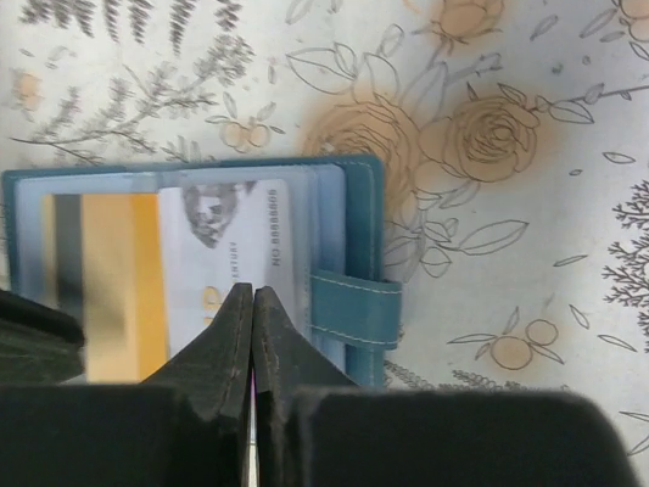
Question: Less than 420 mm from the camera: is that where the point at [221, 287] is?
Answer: yes

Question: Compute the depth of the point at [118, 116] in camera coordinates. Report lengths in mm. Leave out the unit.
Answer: 204

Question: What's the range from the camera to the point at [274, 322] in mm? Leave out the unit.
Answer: 112

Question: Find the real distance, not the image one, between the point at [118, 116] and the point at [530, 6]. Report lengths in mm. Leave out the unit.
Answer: 151

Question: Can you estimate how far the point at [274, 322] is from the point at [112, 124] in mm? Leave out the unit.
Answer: 137

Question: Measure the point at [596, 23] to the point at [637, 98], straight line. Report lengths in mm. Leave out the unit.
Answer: 24

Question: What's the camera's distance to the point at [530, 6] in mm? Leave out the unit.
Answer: 162

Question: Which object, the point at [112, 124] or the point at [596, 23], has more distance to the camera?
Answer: point at [112, 124]

